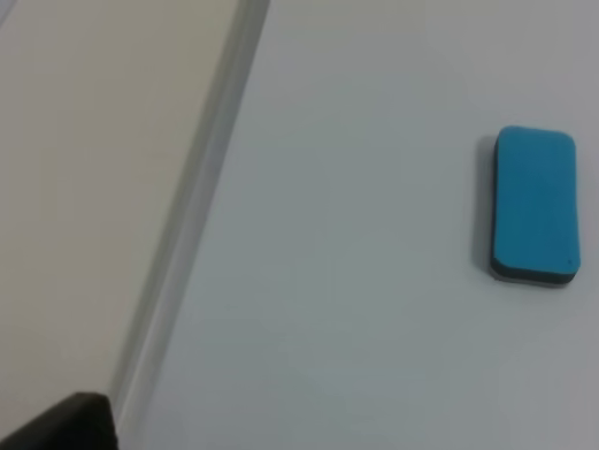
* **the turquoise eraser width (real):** 5.0 cm.
